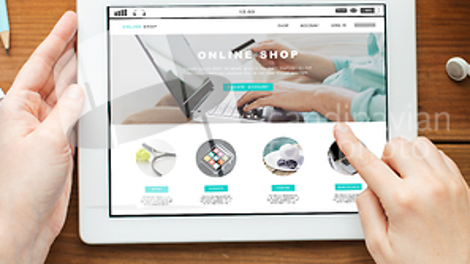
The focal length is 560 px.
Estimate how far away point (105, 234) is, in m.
0.399
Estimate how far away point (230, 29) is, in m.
0.402
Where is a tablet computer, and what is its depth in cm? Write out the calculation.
Location: (236, 105)
Opposite edges: (81, 149), (413, 54)
Span in the image = sqrt((413 - 81)^2 + (149 - 54)^2) = 345 px
Actual span ≈ 24.5 cm
Depth = focal length * actual span / span in the image = 560 * 24.5 / 345 = 39.8 cm
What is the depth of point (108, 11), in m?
0.403
